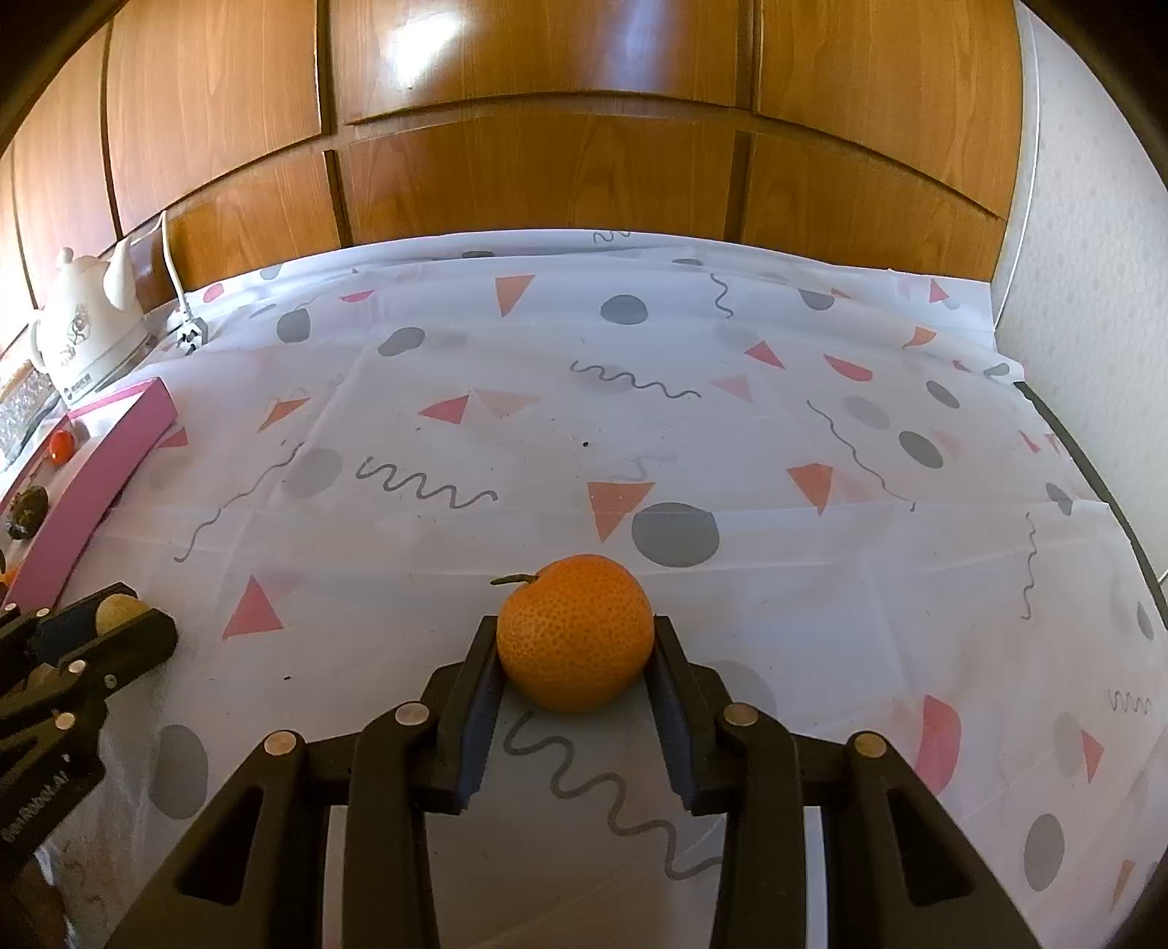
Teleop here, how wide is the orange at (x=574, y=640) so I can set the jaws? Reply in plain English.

I'd say 36 mm.

